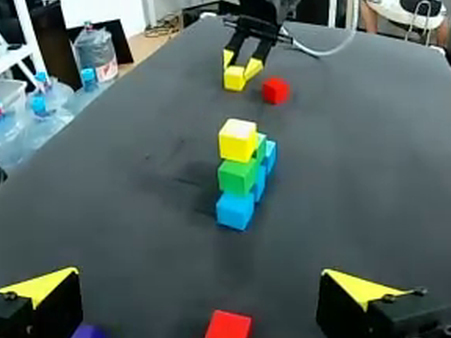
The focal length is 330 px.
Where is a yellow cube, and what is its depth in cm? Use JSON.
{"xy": [237, 138], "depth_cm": 32.0}
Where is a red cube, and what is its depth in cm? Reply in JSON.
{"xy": [226, 335], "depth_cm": 22.8}
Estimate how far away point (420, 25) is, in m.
1.674
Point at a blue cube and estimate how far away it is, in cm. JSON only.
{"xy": [234, 210], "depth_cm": 32.6}
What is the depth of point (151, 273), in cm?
31.1
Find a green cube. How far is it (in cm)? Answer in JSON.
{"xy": [237, 177], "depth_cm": 32.4}
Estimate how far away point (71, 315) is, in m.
0.094
